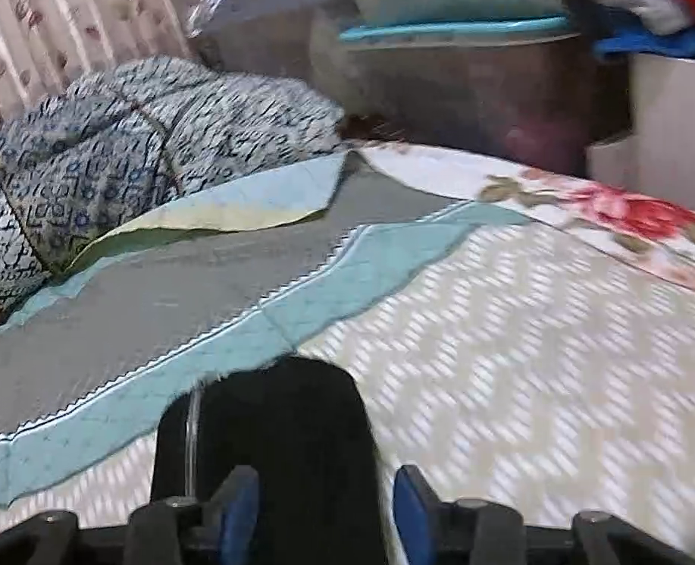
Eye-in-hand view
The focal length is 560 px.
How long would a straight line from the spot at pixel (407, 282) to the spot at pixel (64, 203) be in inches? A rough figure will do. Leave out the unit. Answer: 17
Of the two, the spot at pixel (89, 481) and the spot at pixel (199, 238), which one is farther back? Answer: spot at pixel (199, 238)
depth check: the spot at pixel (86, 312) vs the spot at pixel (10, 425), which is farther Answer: spot at pixel (86, 312)
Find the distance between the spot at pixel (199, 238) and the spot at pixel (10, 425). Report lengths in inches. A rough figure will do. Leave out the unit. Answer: 11
